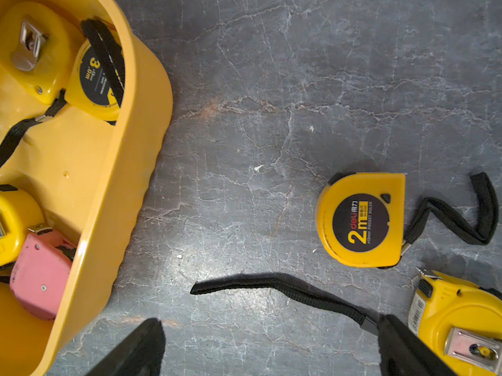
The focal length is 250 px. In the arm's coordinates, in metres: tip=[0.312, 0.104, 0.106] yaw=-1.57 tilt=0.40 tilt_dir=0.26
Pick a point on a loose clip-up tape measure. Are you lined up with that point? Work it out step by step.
Loose clip-up tape measure: at (466, 327)
Where the gripper would land: (283, 257)
Offset right in the image ≈ 0.118 m
Offset up in the image ≈ -0.029 m
Image right, in the arm's axes = (cos(yaw), sin(yaw)) = (cos(-1.57), sin(-1.57)) = (0.001, -1.000)
Image up, in the arm's axes = (-sin(yaw), cos(yaw)) = (1.000, 0.001)
Move = offset right · image right + offset up · image up = 0.118 · (0.001, -1.000) + (-0.029) · (1.000, 0.001) = (-0.029, -0.118) m
New position = tip + move = (0.312, 0.104) + (-0.029, -0.118) = (0.283, -0.014) m
Length of the move = √((-0.029)² + (-0.118)²) = 0.122 m
Lined up (within 0.02 m)? 0.122 ≥ 0.02, so no
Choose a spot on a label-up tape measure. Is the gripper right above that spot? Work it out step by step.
Label-up tape measure: at (362, 221)
Where the gripper would land: (283, 257)
Offset right in the image ≈ 0.052 m
Offset up in the image ≈ 0.032 m
Image right, in the arm's axes = (cos(yaw), sin(yaw)) = (cos(-1.57), sin(-1.57)) = (0.001, -1.000)
Image up, in the arm's axes = (-sin(yaw), cos(yaw)) = (1.000, 0.001)
Move = offset right · image right + offset up · image up = 0.052 · (0.001, -1.000) + 0.032 · (1.000, 0.001) = (0.032, -0.052) m
New position = tip + move = (0.312, 0.104) + (0.032, -0.052) = (0.344, 0.052) m
Length of the move = √(0.032² + (-0.052)²) = 0.061 m
Lined up (within 0.02 m)? 0.061 ≥ 0.02, so no
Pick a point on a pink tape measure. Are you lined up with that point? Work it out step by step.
Pink tape measure: at (40, 273)
Where the gripper would land: (283, 257)
Offset right in the image ≈ -0.190 m
Offset up in the image ≈ -0.014 m
Image right, in the arm's axes = (cos(yaw), sin(yaw)) = (cos(-1.57), sin(-1.57)) = (0.001, -1.000)
Image up, in the arm's axes = (-sin(yaw), cos(yaw)) = (1.000, 0.001)
Move = offset right · image right + offset up · image up = -0.190 · (0.001, -1.000) + (-0.014) · (1.000, 0.001) = (-0.014, 0.190) m
New position = tip + move = (0.312, 0.104) + (-0.014, 0.190) = (0.298, 0.294) m
Length of the move = √((-0.014)² + 0.190²) = 0.191 m
Lined up (within 0.02 m)? 0.191 ≥ 0.02, so no
